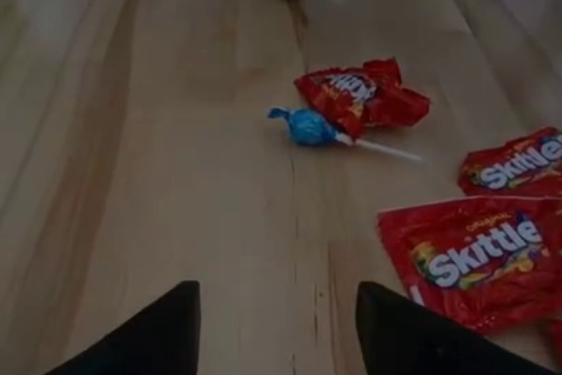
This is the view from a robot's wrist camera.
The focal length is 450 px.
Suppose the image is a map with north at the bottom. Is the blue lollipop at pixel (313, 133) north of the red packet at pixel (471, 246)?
no

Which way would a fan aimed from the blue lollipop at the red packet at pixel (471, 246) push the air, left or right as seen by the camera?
right

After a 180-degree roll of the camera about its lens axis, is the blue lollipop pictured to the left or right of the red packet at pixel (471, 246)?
right

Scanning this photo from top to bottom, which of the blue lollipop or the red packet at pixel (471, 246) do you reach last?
the red packet

